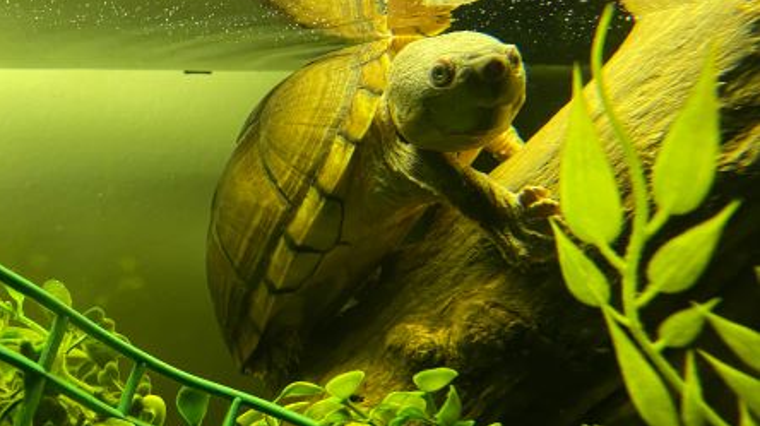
Q: Tell me how wide the submerged log at column 531, row 303 is.
A: 11.9cm.
Q: Depth-wise, the green leaf at column 587, row 178 or the submerged log at column 531, row 303: which comes first?
A: The green leaf.
Q: Before I go further, how long is the green leaf at column 587, row 178?
A: 4.4cm.
